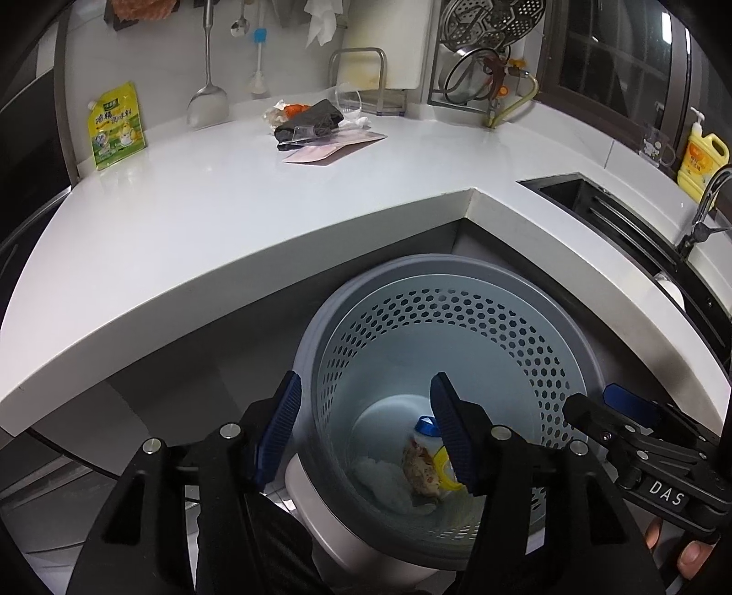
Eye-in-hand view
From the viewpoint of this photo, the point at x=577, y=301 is 217 mm away.
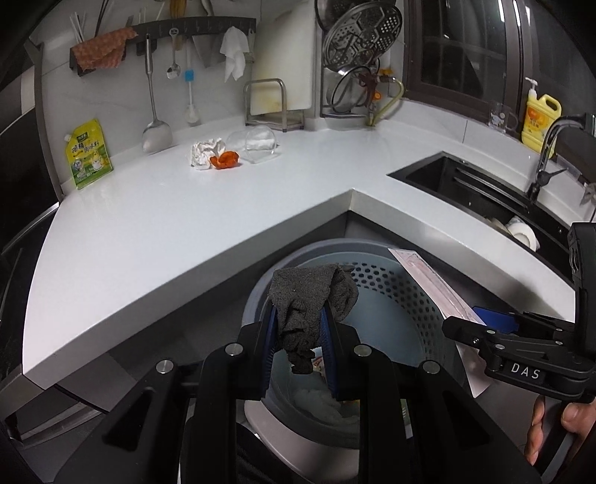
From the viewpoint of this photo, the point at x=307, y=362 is 120 mm away.
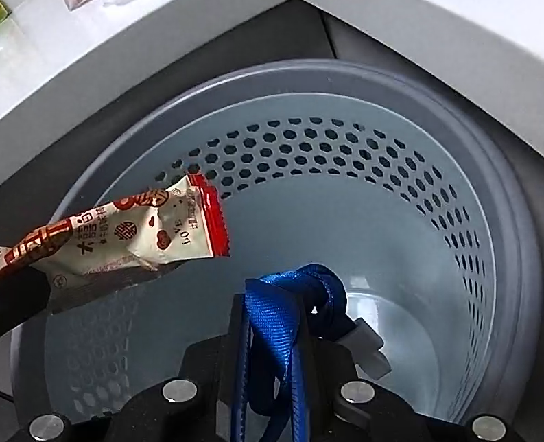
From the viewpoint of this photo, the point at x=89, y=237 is 156 mm away.
